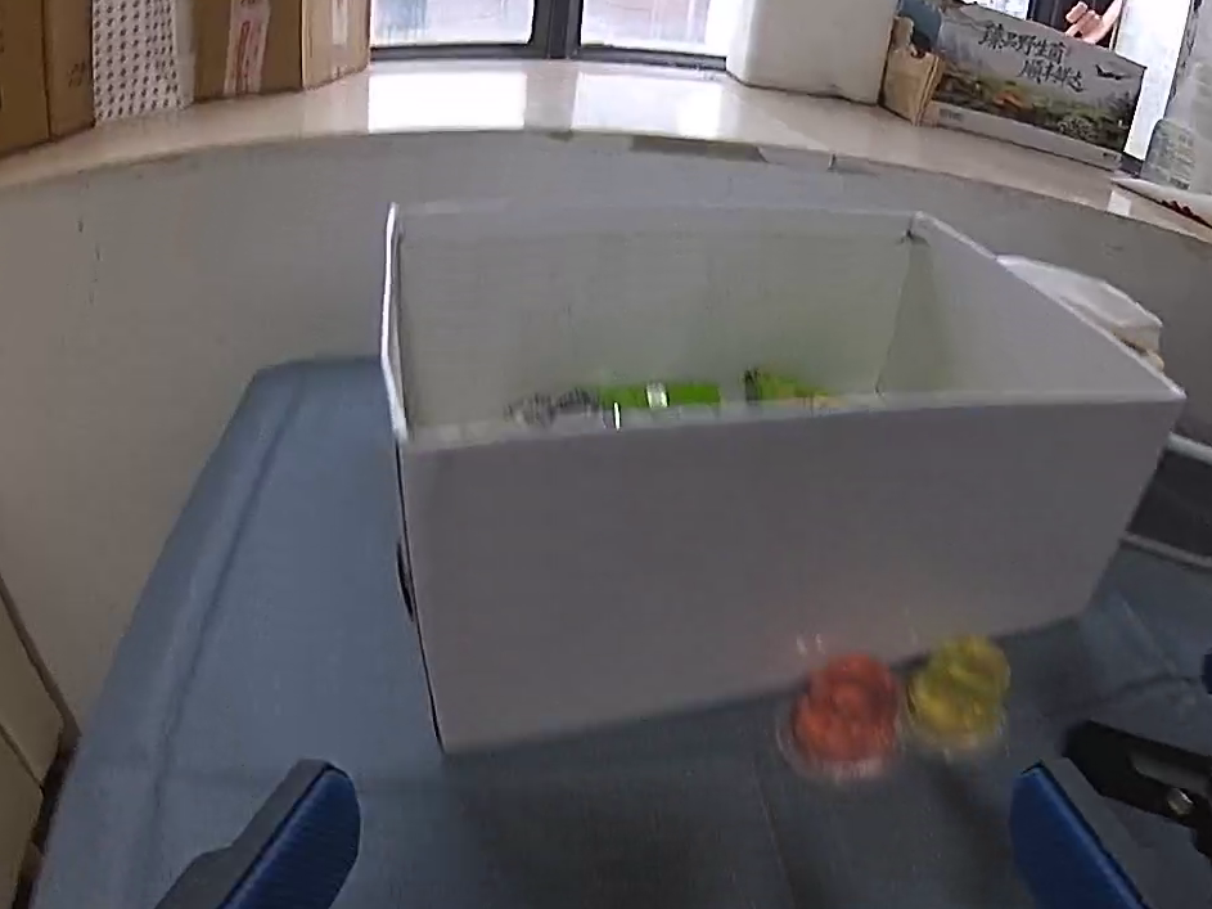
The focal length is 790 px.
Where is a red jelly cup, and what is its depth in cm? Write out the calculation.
Location: (843, 715)
Edge pixels: (837, 777), (854, 655)
Size in pixels = √((854 - 837)² + (777 - 655)²) = 123 px
Physical size ≈ 4.2 cm
Distance = focal length × physical size / size in pixels = 790 × 4.2 / 123 = 27.0 cm
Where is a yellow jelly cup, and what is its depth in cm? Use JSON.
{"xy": [959, 685], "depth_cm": 26.3}
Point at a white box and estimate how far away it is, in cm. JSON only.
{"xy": [770, 535], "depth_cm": 22.9}
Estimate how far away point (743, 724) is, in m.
0.27
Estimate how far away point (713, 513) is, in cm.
21.7
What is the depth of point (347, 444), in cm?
37.6
